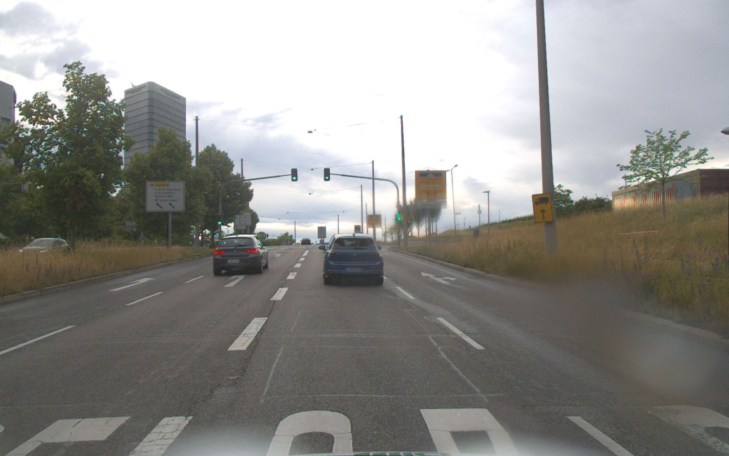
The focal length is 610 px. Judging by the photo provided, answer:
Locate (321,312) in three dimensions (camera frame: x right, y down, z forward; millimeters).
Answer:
(-949, 1617, 11787)

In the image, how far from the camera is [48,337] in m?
9.80

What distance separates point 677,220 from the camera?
28.2m

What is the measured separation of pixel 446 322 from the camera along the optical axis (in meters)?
10.5

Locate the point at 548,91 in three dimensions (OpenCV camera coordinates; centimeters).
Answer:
(592, -420, 2041)

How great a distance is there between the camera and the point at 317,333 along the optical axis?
370 inches

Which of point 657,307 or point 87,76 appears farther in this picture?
point 87,76

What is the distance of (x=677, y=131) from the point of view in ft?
92.2

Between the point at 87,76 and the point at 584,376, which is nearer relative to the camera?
the point at 584,376

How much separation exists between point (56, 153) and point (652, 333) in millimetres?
24649

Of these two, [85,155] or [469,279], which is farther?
[85,155]

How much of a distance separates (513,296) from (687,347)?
6.09m

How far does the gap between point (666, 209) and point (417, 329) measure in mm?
30318

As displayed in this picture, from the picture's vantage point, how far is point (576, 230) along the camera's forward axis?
3602 centimetres

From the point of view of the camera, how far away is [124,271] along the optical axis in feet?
80.5

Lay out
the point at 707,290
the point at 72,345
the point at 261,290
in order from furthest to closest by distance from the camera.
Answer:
the point at 261,290, the point at 707,290, the point at 72,345

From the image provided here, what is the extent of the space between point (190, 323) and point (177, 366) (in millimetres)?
3745

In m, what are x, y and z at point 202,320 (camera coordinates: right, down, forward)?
(-3.01, 1.64, 11.01)

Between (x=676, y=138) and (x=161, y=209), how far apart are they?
2860 cm

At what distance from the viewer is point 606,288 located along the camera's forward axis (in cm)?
1320

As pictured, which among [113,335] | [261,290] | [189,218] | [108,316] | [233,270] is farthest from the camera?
[189,218]

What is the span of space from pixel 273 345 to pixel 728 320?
253 inches

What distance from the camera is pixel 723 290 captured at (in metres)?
10.4
